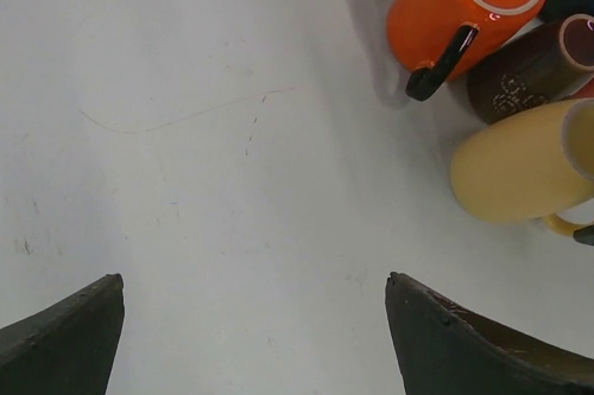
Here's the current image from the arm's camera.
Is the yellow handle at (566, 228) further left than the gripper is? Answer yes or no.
No
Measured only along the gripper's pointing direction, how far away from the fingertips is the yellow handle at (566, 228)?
156 millimetres
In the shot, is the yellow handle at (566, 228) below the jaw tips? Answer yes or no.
No
